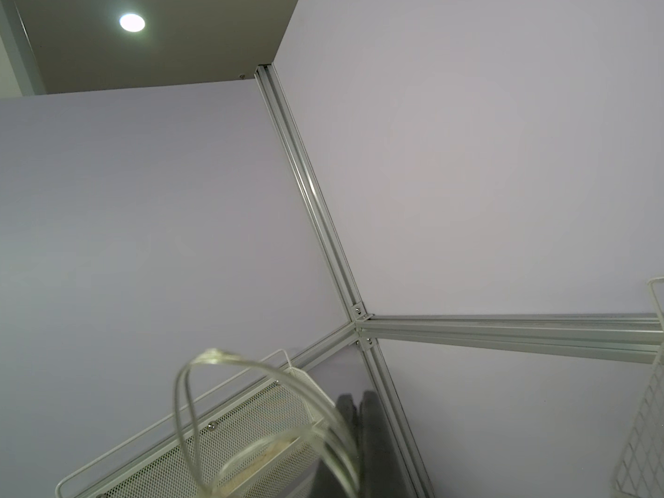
the spot at pixel (424, 118) ↔ the spot at pixel (40, 446) distance (centimeters):
63
camera depth of the spot at pixel (397, 242) (centimeters):
51
the spot at pixel (397, 242)–the spot at pixel (519, 124) distance (centimeters):
25
the spot at pixel (40, 446) vs the spot at pixel (85, 33) nearer:
spot at pixel (40, 446)
line length the spot at pixel (313, 39) to the spot at pixel (551, 11) (centimeters):
38
nearest to cam (the spot at pixel (313, 39)|the spot at pixel (551, 11)):
spot at pixel (551, 11)
